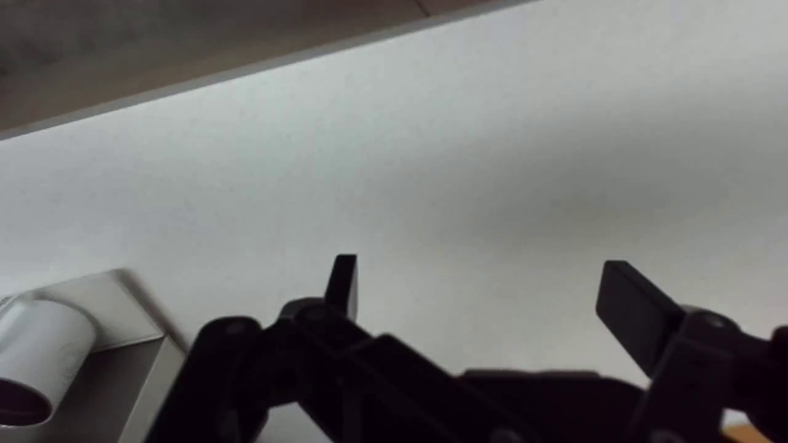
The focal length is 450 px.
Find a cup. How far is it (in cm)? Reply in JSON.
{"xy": [47, 333], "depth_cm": 43.4}
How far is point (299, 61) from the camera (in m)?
0.377
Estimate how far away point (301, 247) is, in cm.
47.8
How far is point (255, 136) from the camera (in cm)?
40.7
